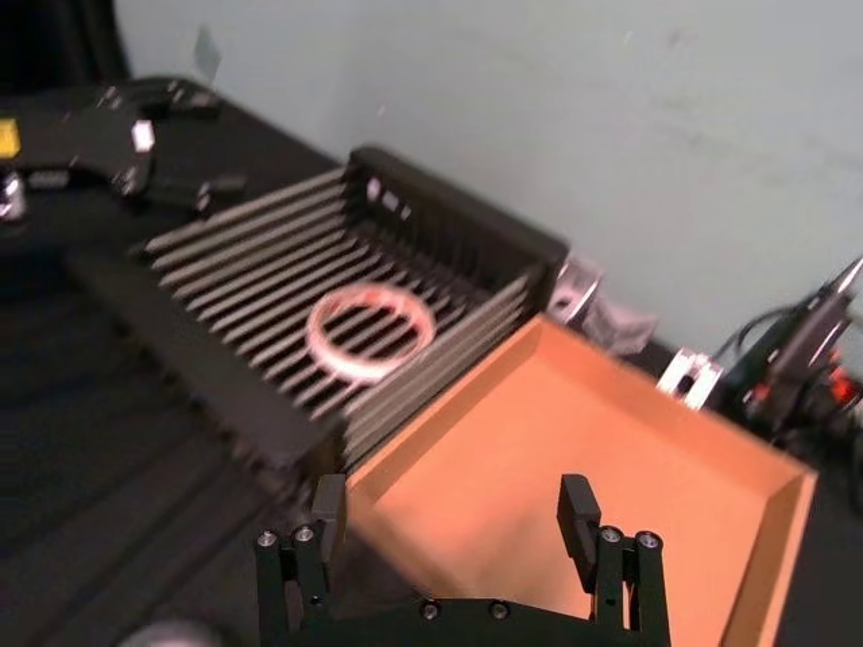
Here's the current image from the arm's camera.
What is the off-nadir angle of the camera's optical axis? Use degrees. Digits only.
48
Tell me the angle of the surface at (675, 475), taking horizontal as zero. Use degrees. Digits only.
0
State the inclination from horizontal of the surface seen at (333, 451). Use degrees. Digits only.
88
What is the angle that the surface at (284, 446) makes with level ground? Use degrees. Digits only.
2
